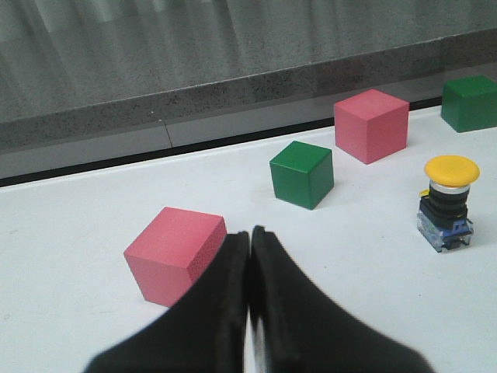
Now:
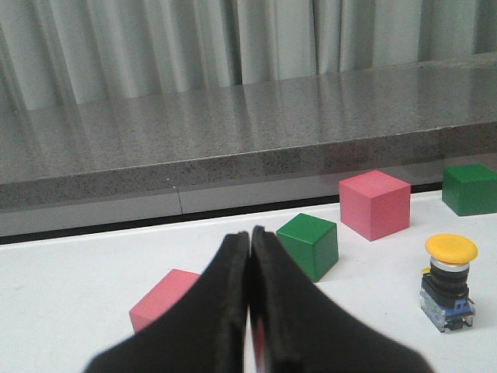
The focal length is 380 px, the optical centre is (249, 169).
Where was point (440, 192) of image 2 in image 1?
[439, 108]
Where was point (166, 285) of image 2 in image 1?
[159, 225]
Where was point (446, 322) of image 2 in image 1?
[443, 242]
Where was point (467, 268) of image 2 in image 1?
[467, 190]
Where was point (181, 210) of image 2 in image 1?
[169, 144]
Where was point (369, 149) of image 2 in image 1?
[365, 66]
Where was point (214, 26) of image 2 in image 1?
out of view
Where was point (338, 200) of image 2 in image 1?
[332, 123]
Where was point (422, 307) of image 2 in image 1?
[419, 228]
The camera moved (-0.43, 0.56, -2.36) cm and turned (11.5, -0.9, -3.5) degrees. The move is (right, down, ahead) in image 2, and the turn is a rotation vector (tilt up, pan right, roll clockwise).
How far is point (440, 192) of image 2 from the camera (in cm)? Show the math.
Match in image 1: (439, 108)
Lens distortion: small
Without the rotation = (439, 108) rotated by (-11.5, 0.9, 3.5) degrees = (446, 196)
Shift in x = 446 - 440 = 6 px, too small to triangulate
Estimated depth ≈ 55.5 cm
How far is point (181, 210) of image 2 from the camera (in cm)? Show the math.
Match in image 1: (169, 144)
Lens distortion: small
Without the rotation = (169, 144) rotated by (-11.5, 0.9, 3.5) degrees = (174, 216)
Shift in x = 174 - 181 = -7 px, too small to triangulate
Estimated depth ≈ 57.5 cm
